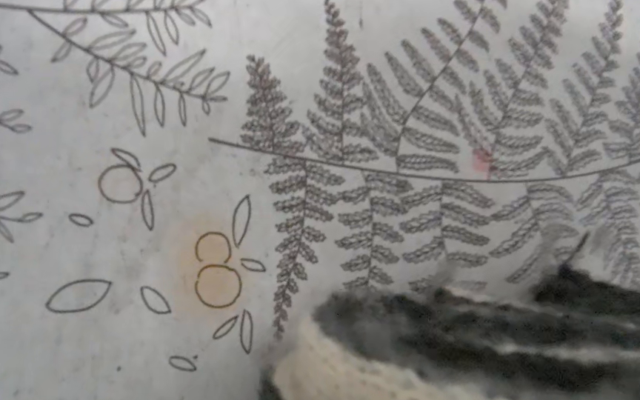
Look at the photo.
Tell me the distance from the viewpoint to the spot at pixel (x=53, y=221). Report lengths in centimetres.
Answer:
7.5 cm.
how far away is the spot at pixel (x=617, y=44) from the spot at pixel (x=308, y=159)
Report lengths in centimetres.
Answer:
8.9 cm.
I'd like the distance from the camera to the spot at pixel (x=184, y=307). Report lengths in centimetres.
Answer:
8.6 cm.
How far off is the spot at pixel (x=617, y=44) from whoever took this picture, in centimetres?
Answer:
14.3 cm.
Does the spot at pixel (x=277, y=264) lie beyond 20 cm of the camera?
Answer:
No.
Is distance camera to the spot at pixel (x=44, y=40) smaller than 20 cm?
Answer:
Yes.
